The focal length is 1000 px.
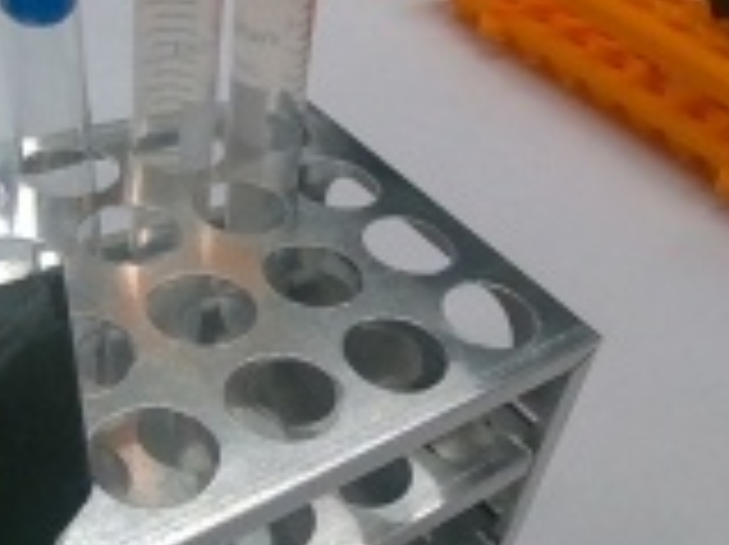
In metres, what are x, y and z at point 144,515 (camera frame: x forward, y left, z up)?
(0.140, 0.030, -0.034)

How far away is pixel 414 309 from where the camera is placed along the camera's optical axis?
18.2cm

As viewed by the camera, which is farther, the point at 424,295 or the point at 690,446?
the point at 690,446

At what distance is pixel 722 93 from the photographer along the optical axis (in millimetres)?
372

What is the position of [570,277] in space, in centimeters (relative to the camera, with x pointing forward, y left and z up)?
(33.1, -7.0, -0.2)

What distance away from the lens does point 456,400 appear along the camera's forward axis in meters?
0.167

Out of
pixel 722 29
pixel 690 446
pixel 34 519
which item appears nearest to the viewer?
pixel 34 519

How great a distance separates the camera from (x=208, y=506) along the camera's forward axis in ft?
0.469

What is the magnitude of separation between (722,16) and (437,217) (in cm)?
26.0

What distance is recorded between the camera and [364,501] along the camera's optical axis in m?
0.189

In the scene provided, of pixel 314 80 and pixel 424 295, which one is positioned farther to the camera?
pixel 314 80

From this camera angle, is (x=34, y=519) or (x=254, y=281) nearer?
(x=34, y=519)

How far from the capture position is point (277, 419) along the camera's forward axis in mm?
159

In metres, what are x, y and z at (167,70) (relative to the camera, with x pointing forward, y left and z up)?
(0.194, 0.037, 0.038)

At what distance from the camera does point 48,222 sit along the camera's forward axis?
18.4 centimetres

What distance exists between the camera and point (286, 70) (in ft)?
0.686

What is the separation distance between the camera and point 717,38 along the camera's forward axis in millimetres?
399

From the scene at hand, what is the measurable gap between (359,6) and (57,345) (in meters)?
0.408

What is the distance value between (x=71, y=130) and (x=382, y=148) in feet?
0.637

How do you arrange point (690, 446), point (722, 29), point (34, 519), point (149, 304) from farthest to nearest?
point (722, 29), point (690, 446), point (149, 304), point (34, 519)

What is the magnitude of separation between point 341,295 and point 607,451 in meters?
0.115

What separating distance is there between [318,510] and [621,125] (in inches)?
11.59
